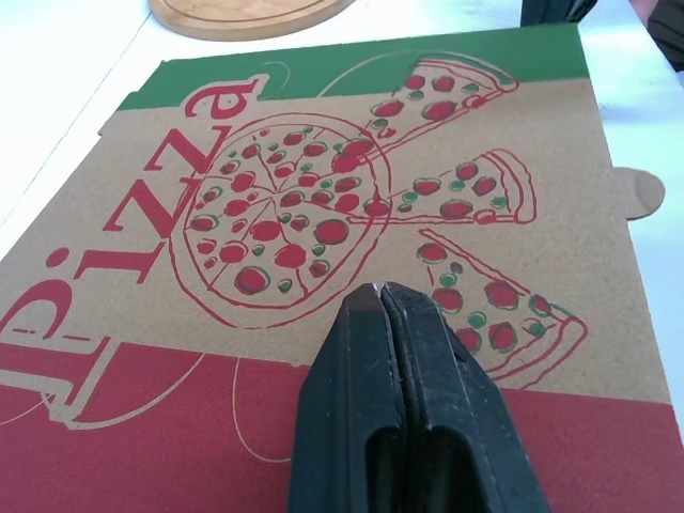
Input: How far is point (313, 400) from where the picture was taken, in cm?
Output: roughly 7 cm
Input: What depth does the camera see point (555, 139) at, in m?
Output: roughly 0.13 m
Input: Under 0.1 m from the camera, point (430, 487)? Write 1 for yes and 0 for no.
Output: 1
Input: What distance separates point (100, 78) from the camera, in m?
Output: roughly 0.30 m
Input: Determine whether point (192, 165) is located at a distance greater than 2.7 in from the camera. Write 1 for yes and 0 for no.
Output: 1
